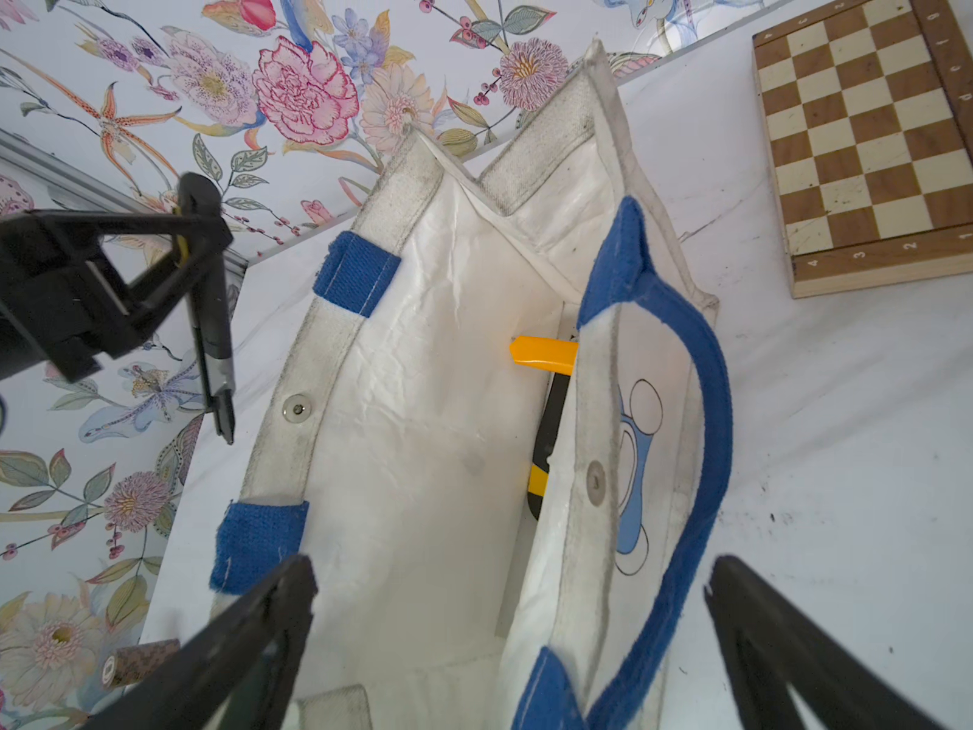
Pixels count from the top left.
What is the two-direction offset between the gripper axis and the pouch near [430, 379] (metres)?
0.058 m to the left, 0.058 m down
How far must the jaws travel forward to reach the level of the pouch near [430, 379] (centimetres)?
18.6 cm
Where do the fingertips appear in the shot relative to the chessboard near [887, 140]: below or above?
below
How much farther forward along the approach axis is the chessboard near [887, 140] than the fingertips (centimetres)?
26.3 cm
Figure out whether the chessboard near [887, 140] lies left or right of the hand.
right
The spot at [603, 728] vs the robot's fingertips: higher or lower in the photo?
lower
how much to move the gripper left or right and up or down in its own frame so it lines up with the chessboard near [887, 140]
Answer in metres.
0.269 m to the right, 0.083 m up
